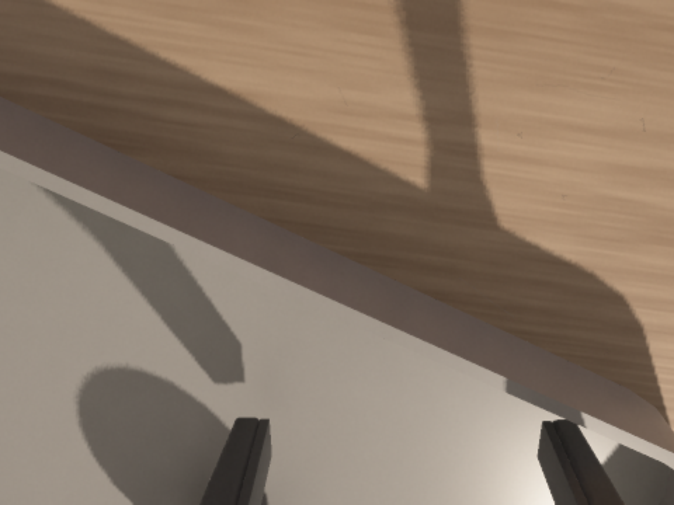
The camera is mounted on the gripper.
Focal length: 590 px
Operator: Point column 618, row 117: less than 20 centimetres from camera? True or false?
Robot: True.
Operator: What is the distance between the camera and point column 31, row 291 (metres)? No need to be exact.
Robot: 0.15 metres, roughly.
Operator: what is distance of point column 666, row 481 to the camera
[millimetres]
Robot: Maybe 170 millimetres.
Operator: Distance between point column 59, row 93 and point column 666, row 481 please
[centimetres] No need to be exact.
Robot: ~19 centimetres
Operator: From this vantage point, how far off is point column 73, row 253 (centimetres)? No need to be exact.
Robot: It's roughly 15 centimetres from the lens.
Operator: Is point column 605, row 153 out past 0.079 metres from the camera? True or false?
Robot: True.
